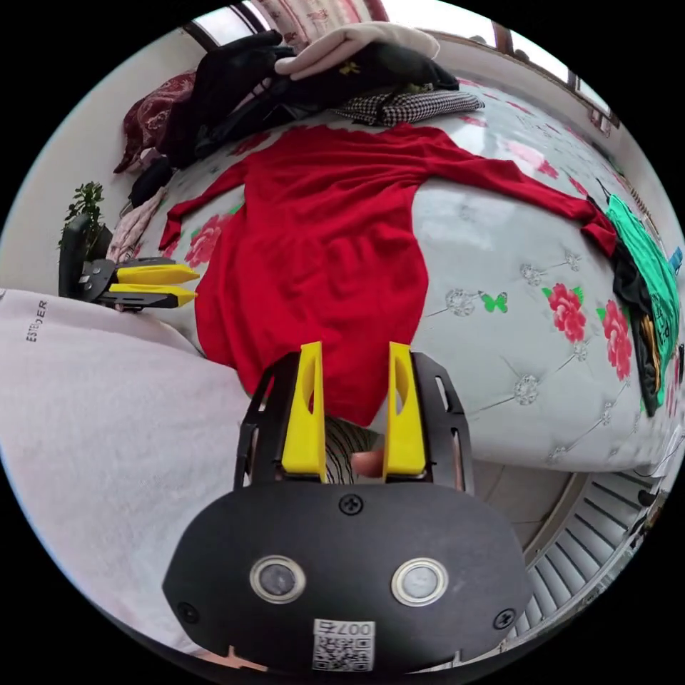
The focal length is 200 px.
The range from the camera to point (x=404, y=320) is 7.3 inches.
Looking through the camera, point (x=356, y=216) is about 8.3 inches away.
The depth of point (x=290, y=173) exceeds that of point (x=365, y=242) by 1.8 inches.
